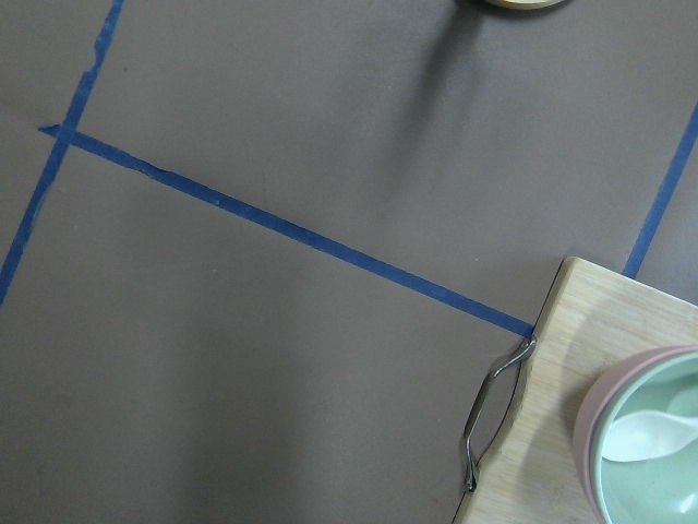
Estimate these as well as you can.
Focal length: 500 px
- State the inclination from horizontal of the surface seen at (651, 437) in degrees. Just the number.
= 27
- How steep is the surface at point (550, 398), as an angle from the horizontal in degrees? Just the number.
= 2
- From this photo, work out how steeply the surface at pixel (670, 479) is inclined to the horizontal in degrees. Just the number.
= 15
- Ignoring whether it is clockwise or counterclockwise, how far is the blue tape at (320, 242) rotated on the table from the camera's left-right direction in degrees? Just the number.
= 23
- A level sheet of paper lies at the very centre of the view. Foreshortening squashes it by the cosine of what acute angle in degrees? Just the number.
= 2
